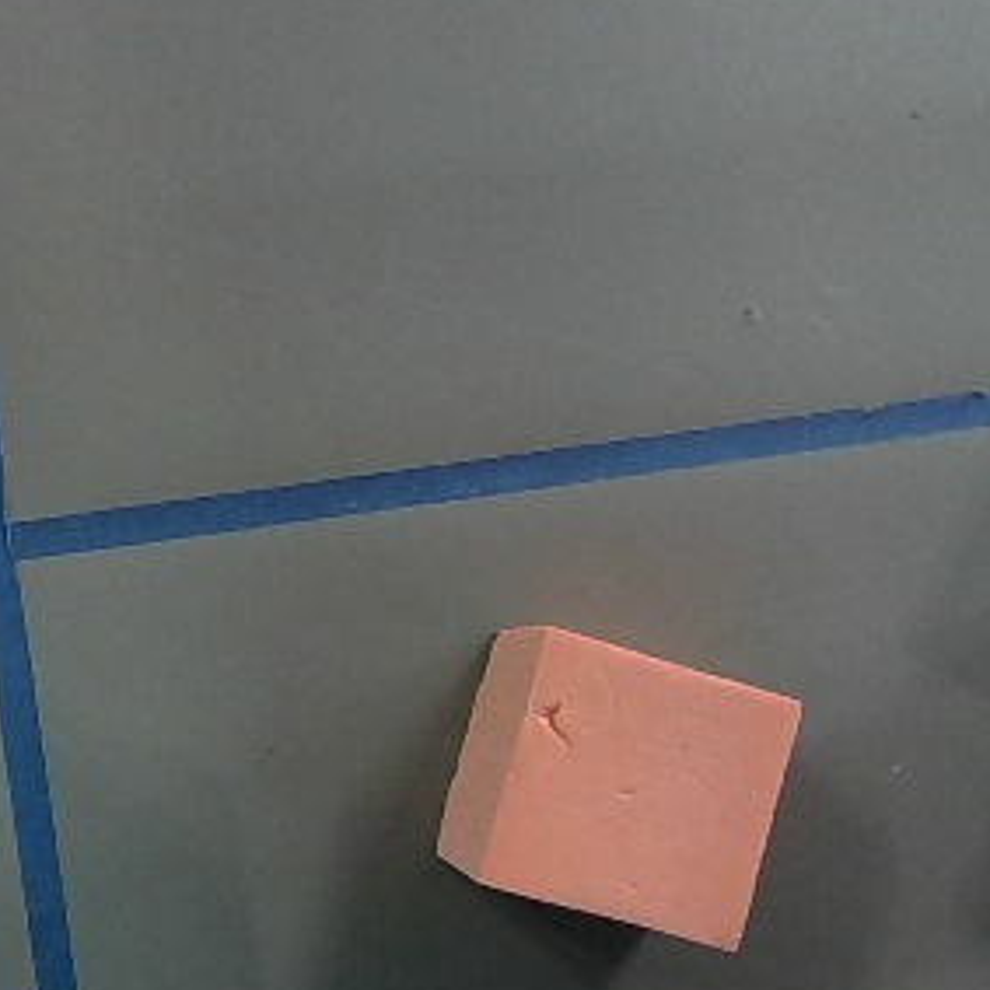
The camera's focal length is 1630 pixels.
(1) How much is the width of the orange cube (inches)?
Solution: 2.9 inches
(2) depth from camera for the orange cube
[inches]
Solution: 14.5 inches
